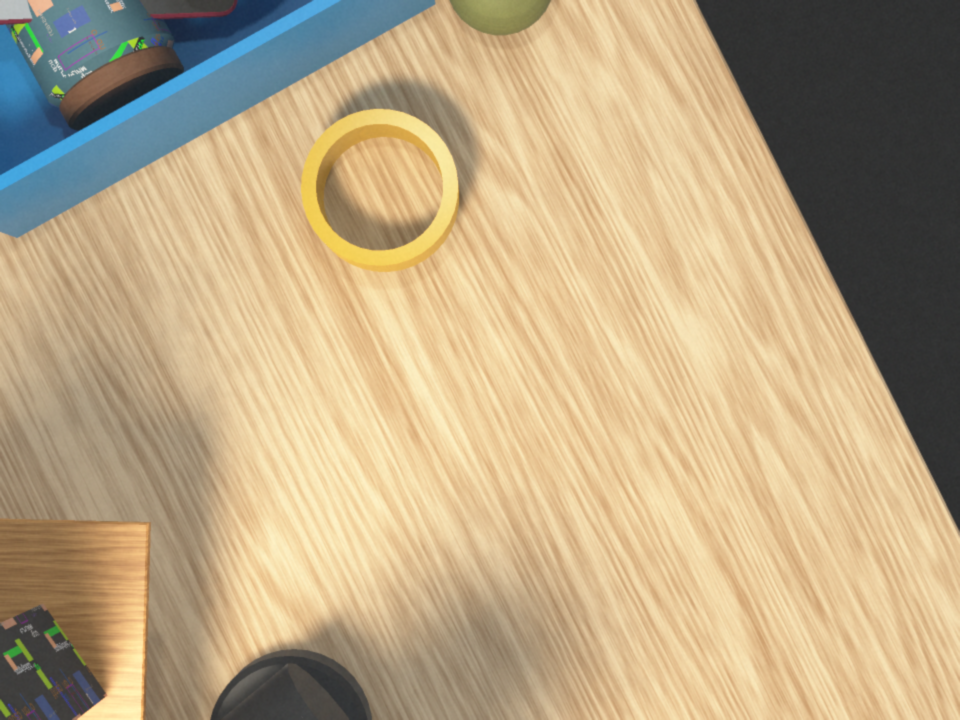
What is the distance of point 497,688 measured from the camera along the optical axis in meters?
1.003

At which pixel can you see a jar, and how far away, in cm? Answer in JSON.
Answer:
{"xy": [95, 55], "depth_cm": 92.7}

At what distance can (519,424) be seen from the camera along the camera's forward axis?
100.8cm

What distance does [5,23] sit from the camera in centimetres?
93.2

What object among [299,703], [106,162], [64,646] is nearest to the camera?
[64,646]

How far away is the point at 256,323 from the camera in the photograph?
3.312ft

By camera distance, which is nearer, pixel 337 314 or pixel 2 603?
pixel 2 603

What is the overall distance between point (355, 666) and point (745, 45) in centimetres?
96.7

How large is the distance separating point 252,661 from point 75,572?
0.653 ft

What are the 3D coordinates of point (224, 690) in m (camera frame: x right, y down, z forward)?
(-0.154, 0.199, 0.972)

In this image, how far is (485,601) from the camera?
1.005 metres

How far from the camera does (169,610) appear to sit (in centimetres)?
100.5

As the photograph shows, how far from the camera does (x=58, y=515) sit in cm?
100.6

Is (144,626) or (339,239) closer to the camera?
(144,626)

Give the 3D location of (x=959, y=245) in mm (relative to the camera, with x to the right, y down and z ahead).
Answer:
(511, -122, 1724)

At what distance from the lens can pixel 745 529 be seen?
1006 millimetres

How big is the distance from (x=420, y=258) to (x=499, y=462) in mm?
136

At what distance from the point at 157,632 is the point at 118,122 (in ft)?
1.052
